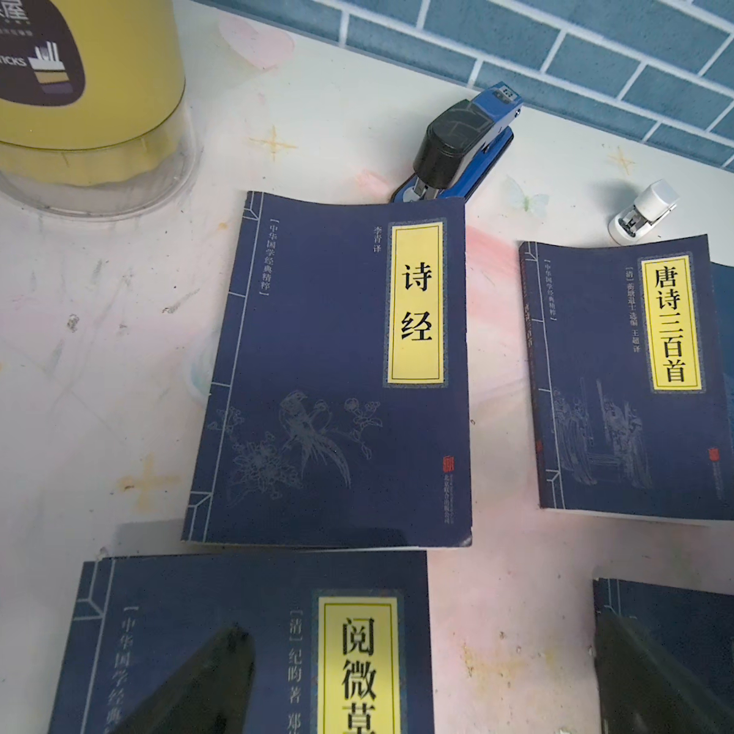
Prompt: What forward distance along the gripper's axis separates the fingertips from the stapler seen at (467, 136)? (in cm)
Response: 21.5 centimeters.

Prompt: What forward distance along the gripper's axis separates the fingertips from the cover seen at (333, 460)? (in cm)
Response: 10.1 centimeters.

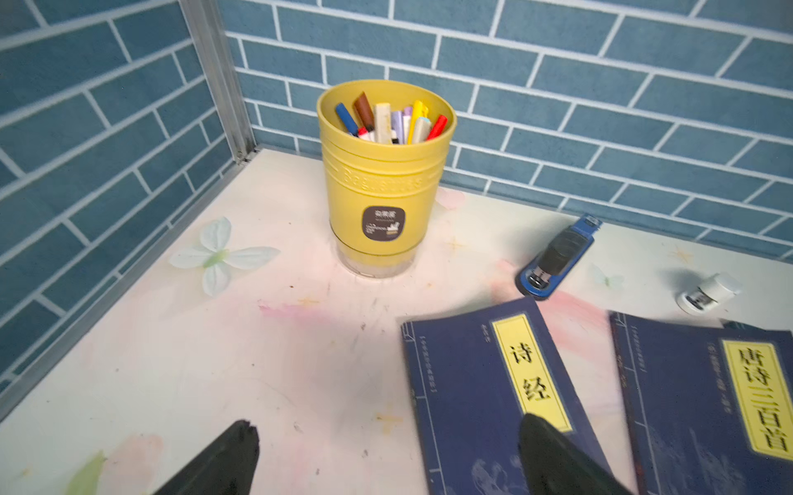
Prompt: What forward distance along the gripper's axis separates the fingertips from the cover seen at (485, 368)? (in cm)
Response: 12.0 centimeters.

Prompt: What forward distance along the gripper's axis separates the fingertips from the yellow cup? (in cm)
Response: 15.8 centimeters.

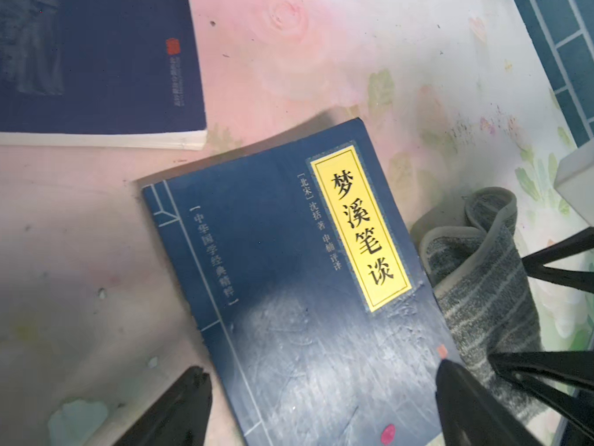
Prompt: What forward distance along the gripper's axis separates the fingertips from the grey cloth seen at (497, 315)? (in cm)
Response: 8.7 centimeters.

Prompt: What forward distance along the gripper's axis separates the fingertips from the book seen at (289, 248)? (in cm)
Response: 6.6 centimeters.

